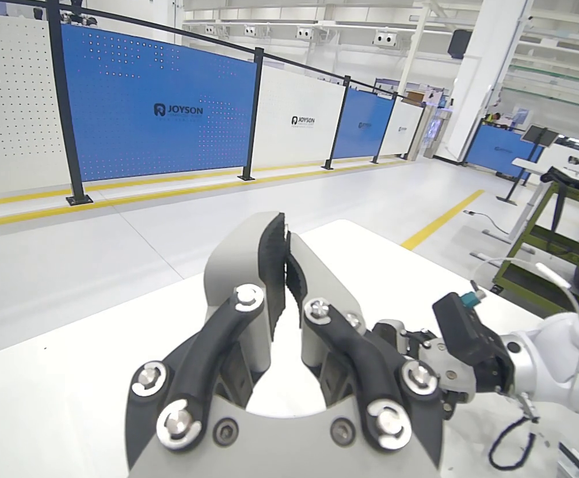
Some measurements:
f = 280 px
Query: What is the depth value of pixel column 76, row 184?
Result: 176 cm
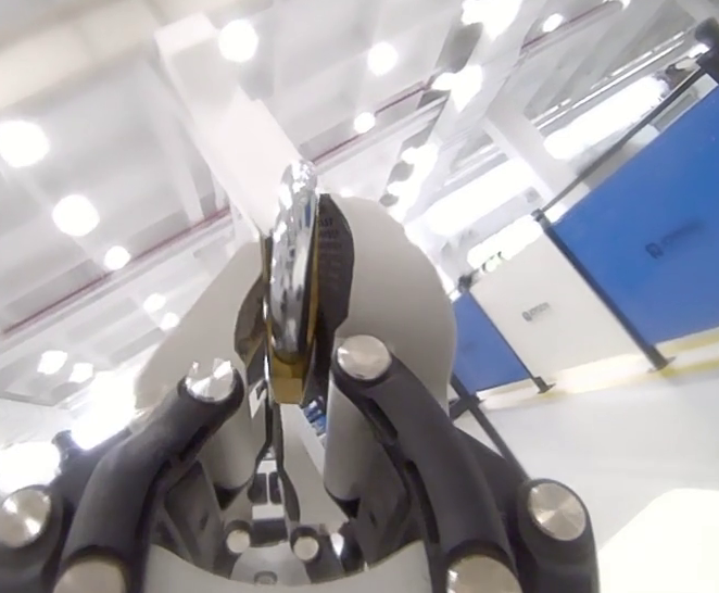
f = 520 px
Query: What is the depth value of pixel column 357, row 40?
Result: 423 cm
